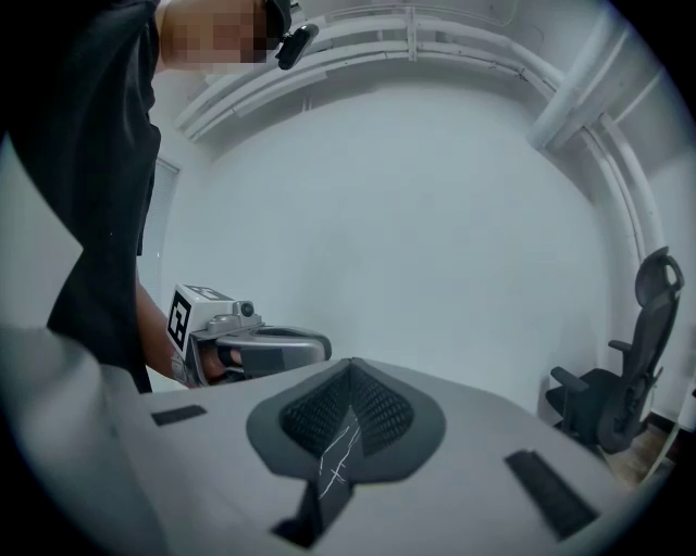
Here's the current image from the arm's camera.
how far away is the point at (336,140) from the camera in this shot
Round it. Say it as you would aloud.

eighty-nine centimetres

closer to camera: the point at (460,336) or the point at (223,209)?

the point at (460,336)

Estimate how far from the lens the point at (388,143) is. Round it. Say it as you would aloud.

eighty-one centimetres

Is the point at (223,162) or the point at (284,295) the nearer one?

the point at (284,295)

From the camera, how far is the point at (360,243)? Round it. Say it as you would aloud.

eighty centimetres

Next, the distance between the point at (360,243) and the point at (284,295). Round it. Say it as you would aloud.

fifty-one centimetres

